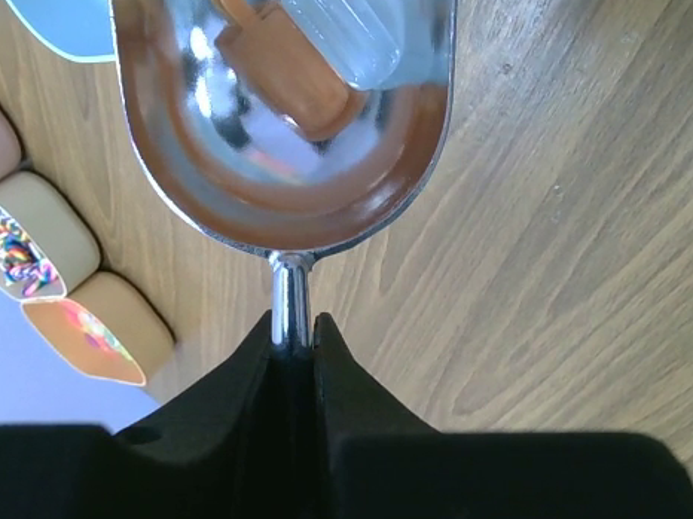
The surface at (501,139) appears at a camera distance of 21.2 centimetres.
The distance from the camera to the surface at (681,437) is 25.9 centimetres.
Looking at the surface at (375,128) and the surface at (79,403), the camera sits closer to the surface at (375,128).
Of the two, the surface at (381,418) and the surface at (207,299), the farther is the surface at (207,299).
